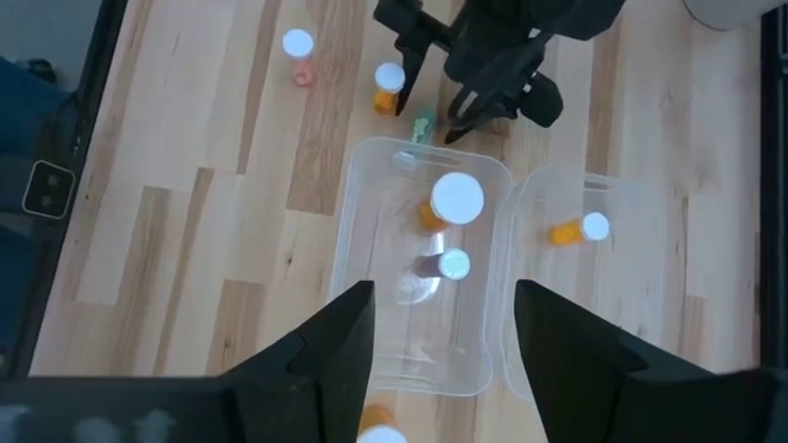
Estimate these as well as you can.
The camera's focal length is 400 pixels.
If the gripper moved right, as seen from its wrist camera, would that carry it toward the small bottle @ [297, 42]?
no

Scanning upward from the bottom edge of the image, which of the small bottle @ [297, 42] or the white cap @ [458, 195] do you hit last?
the small bottle

To put a marker next to the white cap @ [458, 195] on the side nearest the small bottle @ [297, 42], should it go on the left or right of the white cap @ [458, 195] in the photo?
left

